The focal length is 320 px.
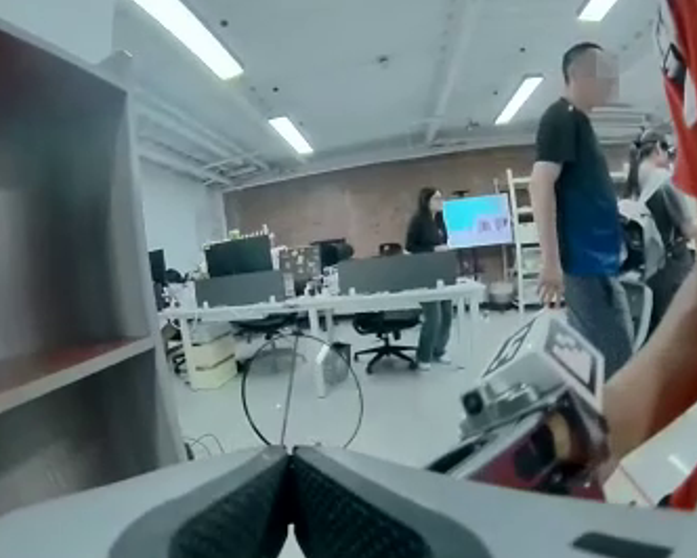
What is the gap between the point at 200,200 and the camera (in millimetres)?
4430

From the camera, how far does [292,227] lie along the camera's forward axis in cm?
485.9

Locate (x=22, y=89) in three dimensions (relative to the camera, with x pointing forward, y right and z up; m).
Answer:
(0.175, -0.296, 0.190)

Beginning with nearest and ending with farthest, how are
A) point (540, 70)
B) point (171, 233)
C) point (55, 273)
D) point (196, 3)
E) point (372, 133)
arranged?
1. point (55, 273)
2. point (196, 3)
3. point (540, 70)
4. point (171, 233)
5. point (372, 133)

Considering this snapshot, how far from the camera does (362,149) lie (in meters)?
4.70

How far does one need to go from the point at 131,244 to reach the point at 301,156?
4737 mm

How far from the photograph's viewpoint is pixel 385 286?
2291mm

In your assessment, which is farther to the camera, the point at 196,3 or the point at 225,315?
the point at 225,315

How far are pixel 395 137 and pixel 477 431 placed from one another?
16.198 ft

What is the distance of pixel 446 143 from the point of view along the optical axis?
183.13 inches

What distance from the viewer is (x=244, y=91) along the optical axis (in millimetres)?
2814

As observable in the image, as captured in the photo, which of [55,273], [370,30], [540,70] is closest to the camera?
[55,273]

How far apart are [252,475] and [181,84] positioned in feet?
11.14

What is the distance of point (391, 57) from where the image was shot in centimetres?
277.6

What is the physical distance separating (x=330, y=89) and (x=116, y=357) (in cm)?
369.2

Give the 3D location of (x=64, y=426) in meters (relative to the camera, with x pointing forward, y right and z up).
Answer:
(0.250, -0.319, -0.173)

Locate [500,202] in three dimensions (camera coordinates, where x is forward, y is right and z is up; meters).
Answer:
(4.373, 2.170, 1.074)

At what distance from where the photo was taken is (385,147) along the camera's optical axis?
4.69m

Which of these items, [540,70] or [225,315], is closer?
[225,315]

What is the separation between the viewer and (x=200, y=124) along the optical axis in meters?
3.22

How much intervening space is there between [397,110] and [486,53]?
4.571 feet

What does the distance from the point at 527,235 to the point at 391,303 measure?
298.0cm

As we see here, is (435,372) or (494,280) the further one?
(494,280)
